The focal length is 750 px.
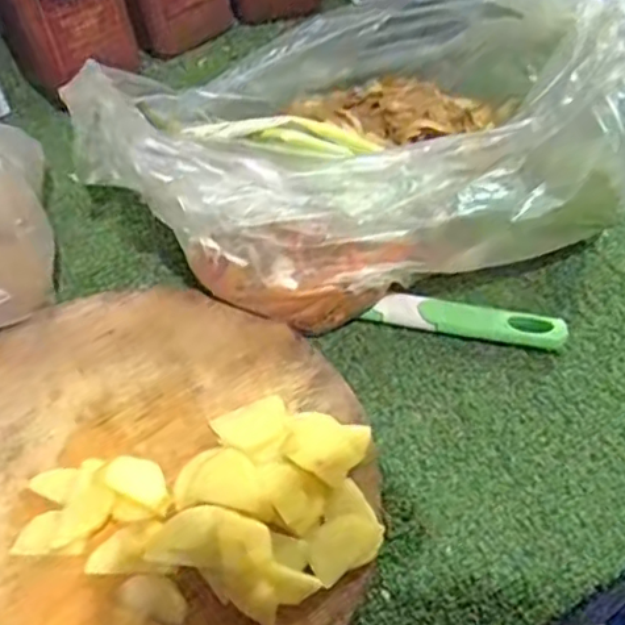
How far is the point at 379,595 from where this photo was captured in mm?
321

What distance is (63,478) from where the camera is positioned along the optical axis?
1.110 feet

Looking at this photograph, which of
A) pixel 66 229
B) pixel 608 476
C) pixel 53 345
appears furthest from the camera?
pixel 66 229

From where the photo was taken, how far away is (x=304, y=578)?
30.2 cm

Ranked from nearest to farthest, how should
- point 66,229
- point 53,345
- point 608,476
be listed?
1. point 608,476
2. point 53,345
3. point 66,229

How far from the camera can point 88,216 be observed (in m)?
0.474

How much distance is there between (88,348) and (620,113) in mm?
304

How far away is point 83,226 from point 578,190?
28.8 cm

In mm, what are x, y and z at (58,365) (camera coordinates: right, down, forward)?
(-129, 27, 382)

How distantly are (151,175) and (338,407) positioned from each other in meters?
0.143

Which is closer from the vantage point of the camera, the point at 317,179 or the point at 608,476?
the point at 608,476

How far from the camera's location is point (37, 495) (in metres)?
0.337

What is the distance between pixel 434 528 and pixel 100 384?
17.7 cm

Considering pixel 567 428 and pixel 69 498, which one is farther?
pixel 567 428

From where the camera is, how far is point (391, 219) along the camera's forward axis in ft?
1.247

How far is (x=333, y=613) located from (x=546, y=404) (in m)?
0.155

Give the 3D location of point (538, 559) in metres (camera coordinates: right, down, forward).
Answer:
(0.100, 0.110, 0.329)

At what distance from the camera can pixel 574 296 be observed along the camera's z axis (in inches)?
16.69

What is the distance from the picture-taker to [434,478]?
355 mm

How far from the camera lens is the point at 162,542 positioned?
31.1 centimetres

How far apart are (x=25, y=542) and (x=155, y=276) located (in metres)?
0.170

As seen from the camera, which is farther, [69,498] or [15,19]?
[15,19]

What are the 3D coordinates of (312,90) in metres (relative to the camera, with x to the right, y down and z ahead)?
(0.000, -0.146, 0.503)
